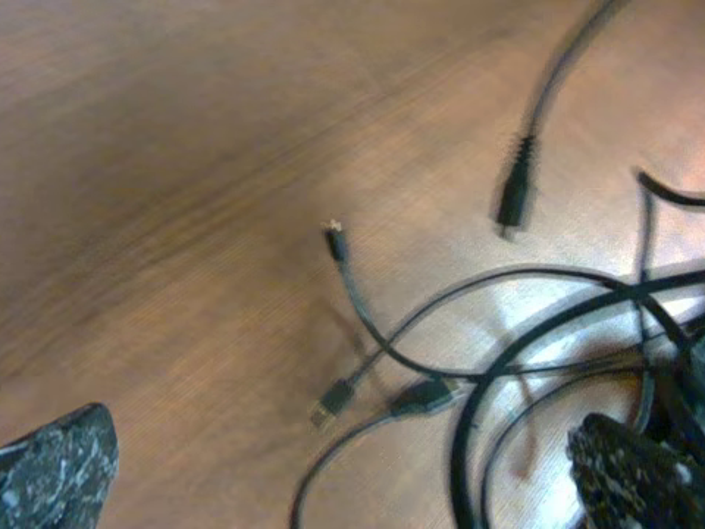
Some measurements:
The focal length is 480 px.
Moving straight along its axis, the tool tip reaches the level of the small plug at (335, 398) after 17.2cm.
Relative to the jaws, the side-to-side position of the small plug at (335, 398) is 1.2cm left.
